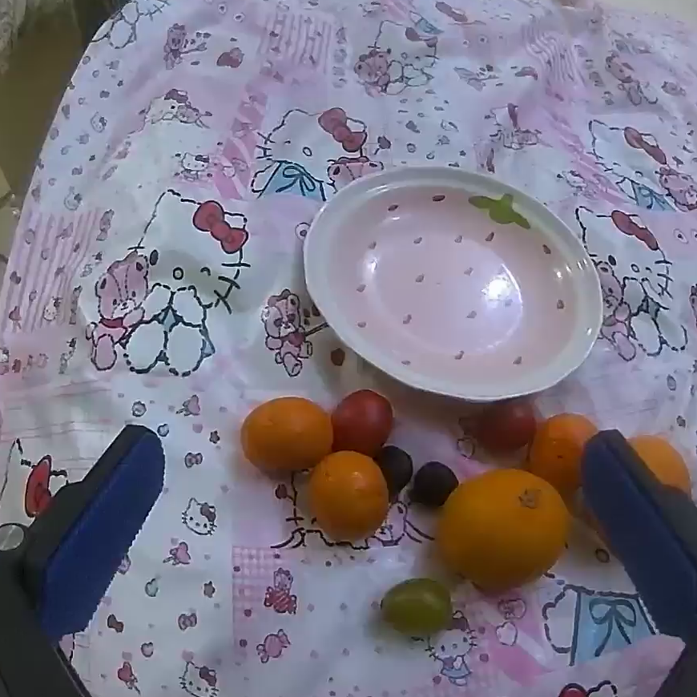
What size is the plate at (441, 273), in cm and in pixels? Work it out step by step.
True span ~ 19.7 cm
Opposite edges: (319, 212), (588, 351)
Apparent span = sqrt((588 - 319)**2 + (351 - 212)**2) = 303 px
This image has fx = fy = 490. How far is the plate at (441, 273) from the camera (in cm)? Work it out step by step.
Distance from the camera = focal length * true span / apparent span = 490 * 19.7 / 303 = 31.9 cm
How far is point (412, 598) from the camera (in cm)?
18.6
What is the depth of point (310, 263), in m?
0.297
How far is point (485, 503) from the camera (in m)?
0.204
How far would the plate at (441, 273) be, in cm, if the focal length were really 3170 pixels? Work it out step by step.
Distance from the camera = focal length * true span / apparent span = 3170 * 19.7 / 303 = 206.1 cm
